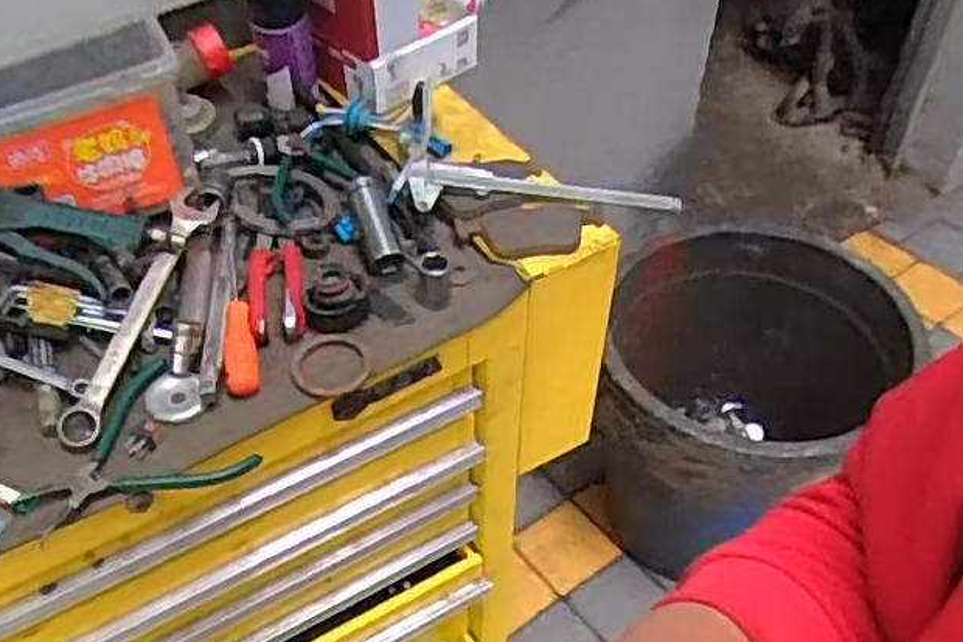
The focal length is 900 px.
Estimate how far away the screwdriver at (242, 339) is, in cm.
71.8
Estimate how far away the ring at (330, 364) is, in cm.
70.9
